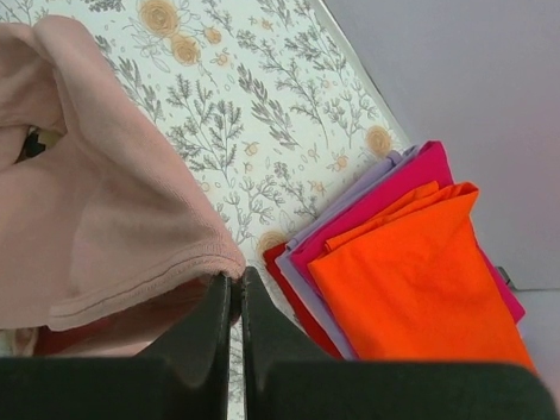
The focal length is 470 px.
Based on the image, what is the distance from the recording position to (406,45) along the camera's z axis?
56.3 centimetres

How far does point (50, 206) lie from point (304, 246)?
225 millimetres

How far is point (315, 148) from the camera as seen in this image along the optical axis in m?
0.532

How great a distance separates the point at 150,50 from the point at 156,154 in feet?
1.015

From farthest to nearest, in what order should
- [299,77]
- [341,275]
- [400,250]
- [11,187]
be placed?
[299,77] > [400,250] > [341,275] > [11,187]

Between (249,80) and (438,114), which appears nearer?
(249,80)

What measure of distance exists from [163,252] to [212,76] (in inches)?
13.90

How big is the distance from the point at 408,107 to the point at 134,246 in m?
0.508

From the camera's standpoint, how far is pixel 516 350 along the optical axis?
1.618 feet

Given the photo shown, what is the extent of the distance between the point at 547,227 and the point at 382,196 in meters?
0.249

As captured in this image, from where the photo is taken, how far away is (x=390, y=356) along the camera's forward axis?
399mm

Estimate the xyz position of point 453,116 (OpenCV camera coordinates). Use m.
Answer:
(0.207, -0.113, 0.579)

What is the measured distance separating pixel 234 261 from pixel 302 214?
0.367 m

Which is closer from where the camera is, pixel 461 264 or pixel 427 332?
pixel 427 332

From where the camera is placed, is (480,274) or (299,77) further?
(299,77)

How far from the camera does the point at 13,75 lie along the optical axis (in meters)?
0.290

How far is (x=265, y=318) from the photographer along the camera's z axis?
99 mm

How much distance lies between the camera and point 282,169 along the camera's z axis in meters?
0.505

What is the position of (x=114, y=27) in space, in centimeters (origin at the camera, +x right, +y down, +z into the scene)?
(-15.8, -17.4, 43.5)

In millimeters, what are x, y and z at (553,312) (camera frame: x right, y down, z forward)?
(337, 127, 600)

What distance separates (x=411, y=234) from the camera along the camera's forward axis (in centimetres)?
44.6

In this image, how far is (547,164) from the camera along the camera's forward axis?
0.535 meters

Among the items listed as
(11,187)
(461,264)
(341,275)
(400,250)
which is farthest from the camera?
(461,264)
